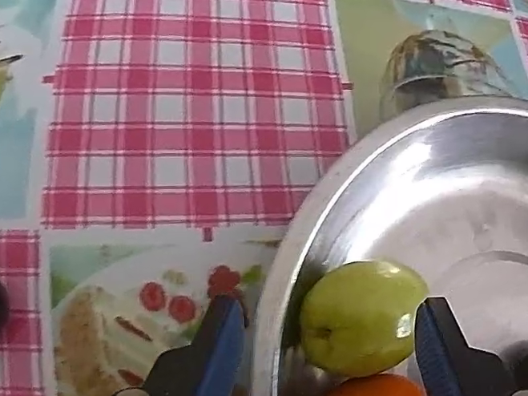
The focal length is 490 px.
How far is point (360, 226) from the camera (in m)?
0.180
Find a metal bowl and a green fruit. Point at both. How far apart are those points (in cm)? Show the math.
Metal bowl: at (518, 220), depth: about 21.6 cm
Green fruit: at (358, 313), depth: about 14.0 cm
Difference across the image: about 8.2 cm
Depth difference = 21.6 - 14.0 = 7.6 cm
Total distance = sqrt(difference across the image^2 + depth difference^2) = sqrt(8.2^2 + 7.6^2) = 11.2 cm
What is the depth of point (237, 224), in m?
0.176
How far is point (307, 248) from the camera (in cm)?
14.7
